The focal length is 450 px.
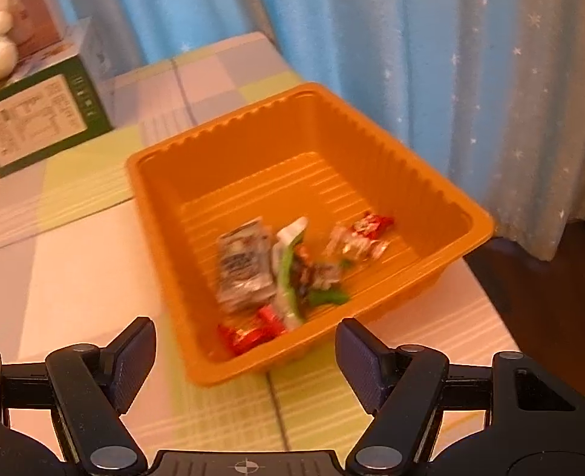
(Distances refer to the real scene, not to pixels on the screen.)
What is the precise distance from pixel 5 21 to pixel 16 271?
0.360m

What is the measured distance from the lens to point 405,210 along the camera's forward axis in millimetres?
361

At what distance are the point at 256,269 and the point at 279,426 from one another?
11.9cm

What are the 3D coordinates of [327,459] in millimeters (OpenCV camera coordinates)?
(6, 31, 59)

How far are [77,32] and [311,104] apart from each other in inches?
17.58

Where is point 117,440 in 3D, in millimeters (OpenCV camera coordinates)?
(-26, 31, 60)

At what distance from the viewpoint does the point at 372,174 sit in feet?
1.285

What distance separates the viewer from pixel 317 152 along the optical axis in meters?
0.477

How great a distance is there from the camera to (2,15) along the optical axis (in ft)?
1.583

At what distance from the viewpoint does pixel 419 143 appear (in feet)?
3.466

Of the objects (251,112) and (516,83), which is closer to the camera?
(251,112)

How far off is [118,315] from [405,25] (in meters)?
0.752

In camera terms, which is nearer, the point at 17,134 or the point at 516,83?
the point at 17,134

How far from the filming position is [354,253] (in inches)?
13.98

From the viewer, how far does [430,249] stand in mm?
341

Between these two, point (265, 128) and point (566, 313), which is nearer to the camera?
point (265, 128)

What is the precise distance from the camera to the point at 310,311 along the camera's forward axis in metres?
0.329
